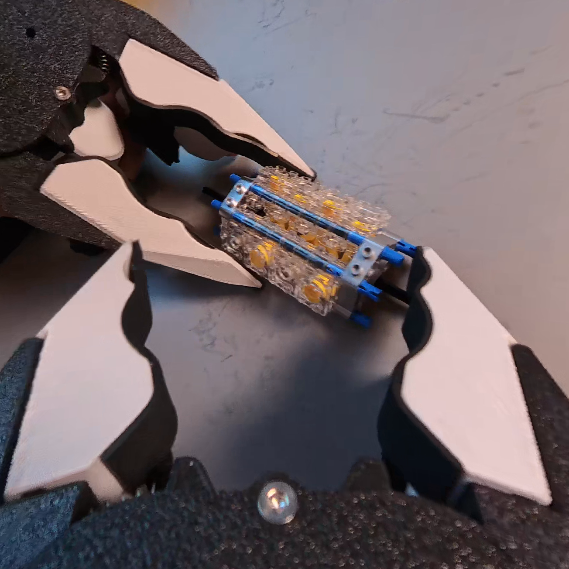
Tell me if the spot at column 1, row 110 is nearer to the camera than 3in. no
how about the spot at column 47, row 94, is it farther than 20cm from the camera no
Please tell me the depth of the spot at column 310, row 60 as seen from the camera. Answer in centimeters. 21.4cm
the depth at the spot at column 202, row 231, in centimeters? 20.6cm
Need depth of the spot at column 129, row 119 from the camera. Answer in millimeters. 181mm
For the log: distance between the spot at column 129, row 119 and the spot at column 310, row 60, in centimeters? 11.4cm
